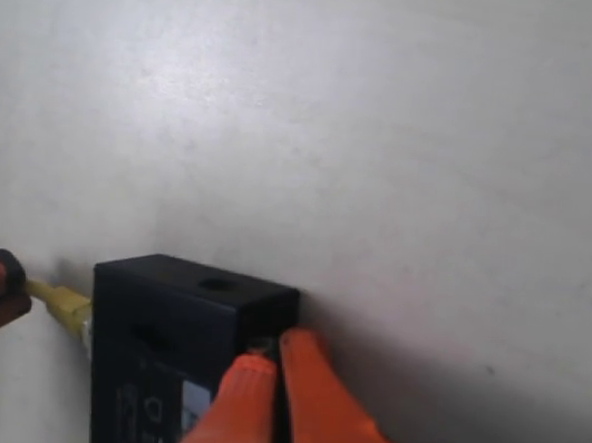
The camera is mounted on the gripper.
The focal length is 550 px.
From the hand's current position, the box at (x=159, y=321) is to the left.
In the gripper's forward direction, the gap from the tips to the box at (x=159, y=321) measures 0.3 inches.
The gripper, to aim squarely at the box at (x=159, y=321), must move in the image up.
